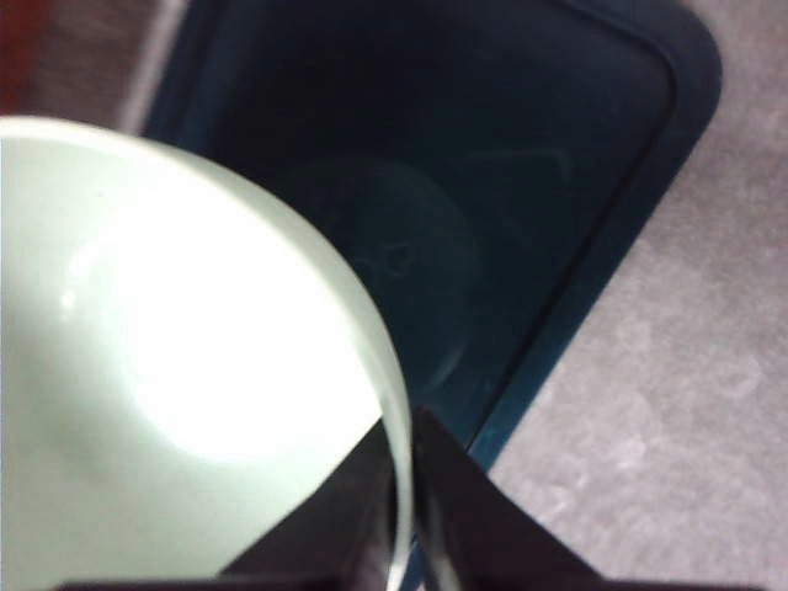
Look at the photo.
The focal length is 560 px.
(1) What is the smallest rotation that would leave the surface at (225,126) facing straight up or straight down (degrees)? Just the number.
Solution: 1
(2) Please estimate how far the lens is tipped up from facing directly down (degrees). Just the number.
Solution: 16
